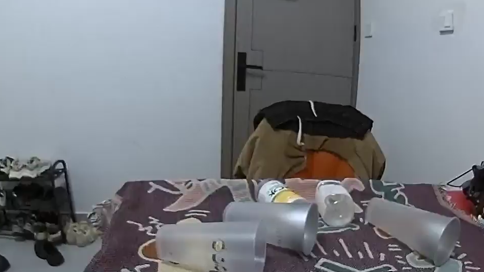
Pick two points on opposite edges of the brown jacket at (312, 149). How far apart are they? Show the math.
Real span ≈ 57.8 cm
Edge pixels: (242, 149), (381, 150)
Span in the image = √((381 - 242)² + (150 - 149)²) = 139 px
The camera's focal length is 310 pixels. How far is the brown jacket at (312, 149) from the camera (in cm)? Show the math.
Distance from the camera = focal length · real span / span in the image = 310 · 57.8 / 139 = 128.9 cm
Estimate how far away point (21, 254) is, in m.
1.592
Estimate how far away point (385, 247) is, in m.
0.500
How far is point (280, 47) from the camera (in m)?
1.764
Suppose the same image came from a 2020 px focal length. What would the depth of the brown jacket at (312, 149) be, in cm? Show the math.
Distance from the camera = focal length · real span / span in the image = 2020 · 57.8 / 139 = 840.0 cm
